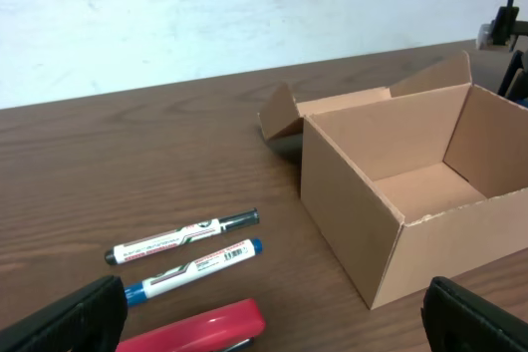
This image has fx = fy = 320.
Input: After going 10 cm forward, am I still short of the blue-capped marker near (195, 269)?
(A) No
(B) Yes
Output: (B)
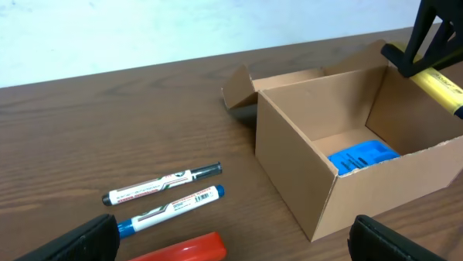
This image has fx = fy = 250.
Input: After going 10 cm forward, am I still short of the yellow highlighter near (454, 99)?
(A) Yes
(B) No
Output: (A)
